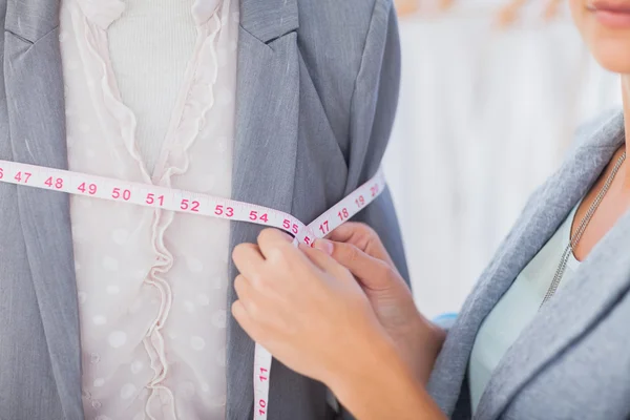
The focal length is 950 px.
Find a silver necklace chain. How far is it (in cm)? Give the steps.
Pixel: (582, 230)
Edge pixels: (541, 307), (624, 151)
Size in the image = sqrt((624 - 541)**2 + (307 - 151)**2) = 177 px
Real size ~ 13.0 cm
Depth = focal length * real size / size in the image = 950 * 13.0 / 177 = 69.8 cm
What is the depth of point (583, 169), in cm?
72.6
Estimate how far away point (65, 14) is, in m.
0.65
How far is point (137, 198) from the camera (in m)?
0.65
